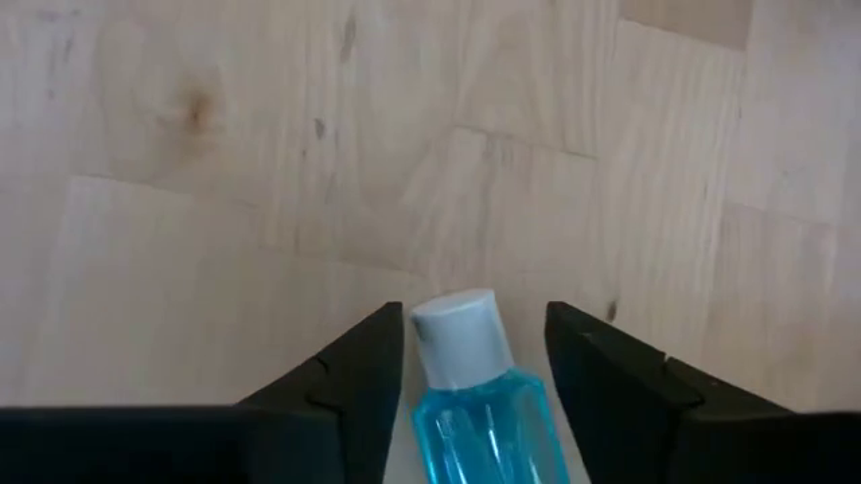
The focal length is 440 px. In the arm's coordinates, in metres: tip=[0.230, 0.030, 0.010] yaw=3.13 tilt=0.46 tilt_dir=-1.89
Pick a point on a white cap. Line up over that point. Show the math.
White cap: at (470, 383)
Where the gripper would land: (474, 317)
Offset right in the image ≈ -0.002 m
Offset up in the image ≈ -0.016 m
Image right, in the arm's axes = (cos(yaw), sin(yaw)) = (cos(3.13), sin(3.13)) = (-1.000, 0.012)
Image up, in the arm's axes = (-sin(yaw), cos(yaw)) = (-0.012, -1.000)
Move = offset right * image right + offset up * image up = -0.002 * (-1.000, 0.012) + (-0.016) * (-0.012, -1.000) = (0.002, 0.016) m
Goal = tip + move = (0.230, 0.030) + (0.002, 0.016) = (0.232, 0.046) m
Distance to move = sqrt(0.002^2 + 0.016^2) = 0.016 m
Lined up already (within 0.02 m)? 0.016 < 0.02, so yes
